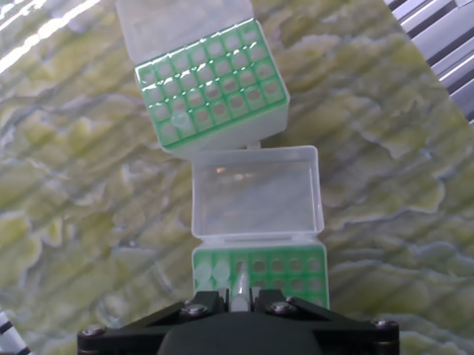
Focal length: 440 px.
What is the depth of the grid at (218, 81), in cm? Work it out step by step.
Actual size: about 12.1 cm
Endpoints: (148, 109), (272, 60)
Size in the image = sqrt((272 - 148)^2 + (109 - 60)^2) = 133 px
Distance = focal length * actual size / size in the image = 440 * 12.1 / 133 = 40.0 cm
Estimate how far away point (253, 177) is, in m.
0.54
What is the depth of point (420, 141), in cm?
53.0
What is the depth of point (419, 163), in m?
0.53
